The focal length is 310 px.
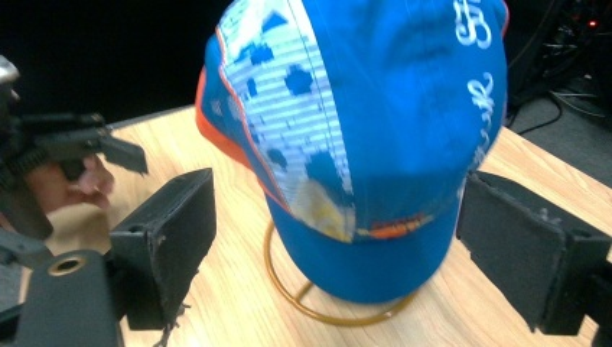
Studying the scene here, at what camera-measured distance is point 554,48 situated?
1.393 meters

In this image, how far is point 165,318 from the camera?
71 millimetres

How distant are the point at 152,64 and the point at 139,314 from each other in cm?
128.2

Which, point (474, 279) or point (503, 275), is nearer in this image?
point (503, 275)

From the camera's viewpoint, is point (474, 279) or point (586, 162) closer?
point (474, 279)

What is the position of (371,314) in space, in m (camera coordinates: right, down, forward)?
(0.057, 0.119, 0.266)

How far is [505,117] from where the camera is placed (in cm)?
148.4

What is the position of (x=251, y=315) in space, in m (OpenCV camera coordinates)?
(-0.045, 0.121, 0.267)

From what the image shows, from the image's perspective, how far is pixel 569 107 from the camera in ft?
5.068

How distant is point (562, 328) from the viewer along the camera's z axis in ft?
0.227

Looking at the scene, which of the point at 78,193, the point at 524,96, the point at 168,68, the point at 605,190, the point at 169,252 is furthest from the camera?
the point at 524,96

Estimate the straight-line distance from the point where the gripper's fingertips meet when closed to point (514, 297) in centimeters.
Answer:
6.0

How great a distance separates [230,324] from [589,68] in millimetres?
2102

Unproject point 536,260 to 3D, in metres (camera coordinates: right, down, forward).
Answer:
(0.052, 0.019, 0.069)

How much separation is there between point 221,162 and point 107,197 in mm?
133

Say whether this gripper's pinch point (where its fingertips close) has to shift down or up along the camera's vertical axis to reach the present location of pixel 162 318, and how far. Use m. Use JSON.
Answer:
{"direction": "down", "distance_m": 0.024}

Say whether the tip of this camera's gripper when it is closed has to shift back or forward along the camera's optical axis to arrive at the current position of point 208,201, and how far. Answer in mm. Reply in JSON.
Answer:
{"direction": "back", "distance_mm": 20}

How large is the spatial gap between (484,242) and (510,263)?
10 mm

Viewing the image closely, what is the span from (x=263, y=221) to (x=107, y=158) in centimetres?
15.7

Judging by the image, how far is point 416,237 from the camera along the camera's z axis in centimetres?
22.1

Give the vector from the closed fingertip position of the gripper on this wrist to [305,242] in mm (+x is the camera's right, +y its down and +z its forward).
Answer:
(-8, 42, 119)

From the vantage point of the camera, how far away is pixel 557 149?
1325 millimetres

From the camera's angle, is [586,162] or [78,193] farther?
[586,162]

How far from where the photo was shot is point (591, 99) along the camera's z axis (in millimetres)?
1549

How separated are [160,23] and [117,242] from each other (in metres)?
1.217

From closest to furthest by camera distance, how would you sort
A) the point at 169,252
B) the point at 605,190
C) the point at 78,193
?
the point at 169,252
the point at 78,193
the point at 605,190

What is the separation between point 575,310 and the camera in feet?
0.220
